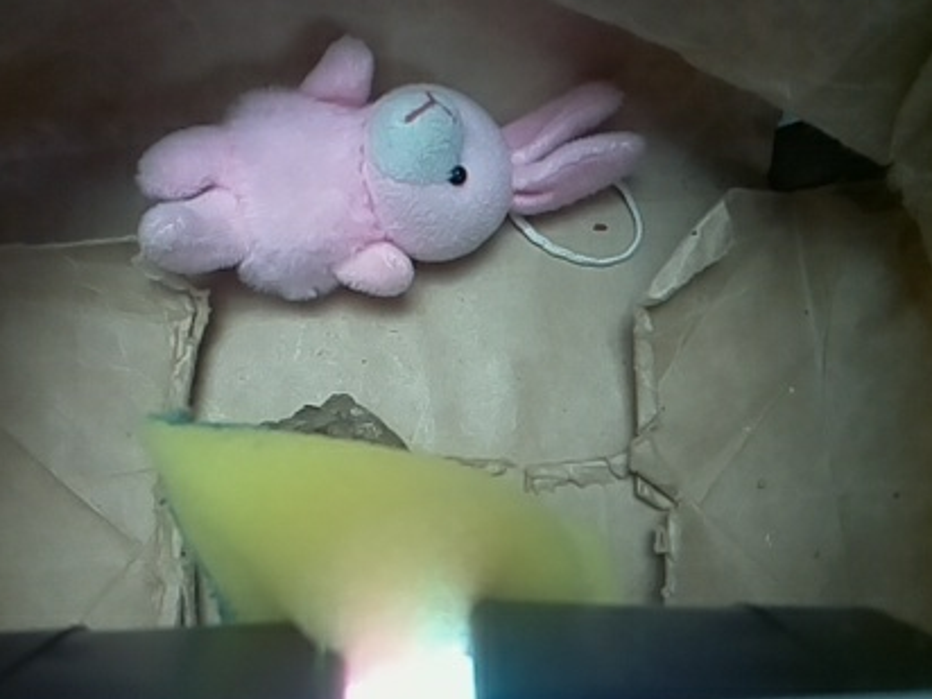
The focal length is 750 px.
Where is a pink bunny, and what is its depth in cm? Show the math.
Pixel: (317, 188)
Edges: (322, 59), (427, 262)
Apparent size = √((427 - 322)² + (262 - 59)²) = 229 px
Physical size ≈ 4.7 cm
Depth = focal length × physical size / apparent size = 750 × 4.7 / 229 = 15.4 cm
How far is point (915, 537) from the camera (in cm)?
17.2
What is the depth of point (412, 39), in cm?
15.7
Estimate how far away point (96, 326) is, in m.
0.168
